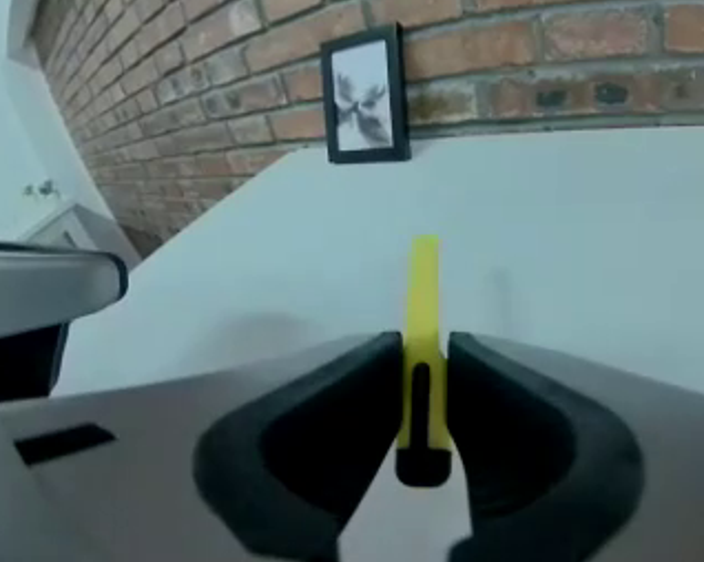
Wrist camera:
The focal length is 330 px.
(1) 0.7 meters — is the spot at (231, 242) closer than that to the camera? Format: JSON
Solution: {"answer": true}
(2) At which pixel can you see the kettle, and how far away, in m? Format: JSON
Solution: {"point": null, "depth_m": null}
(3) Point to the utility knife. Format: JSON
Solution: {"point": [419, 288]}
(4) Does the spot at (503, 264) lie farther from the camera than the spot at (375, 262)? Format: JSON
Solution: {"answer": false}
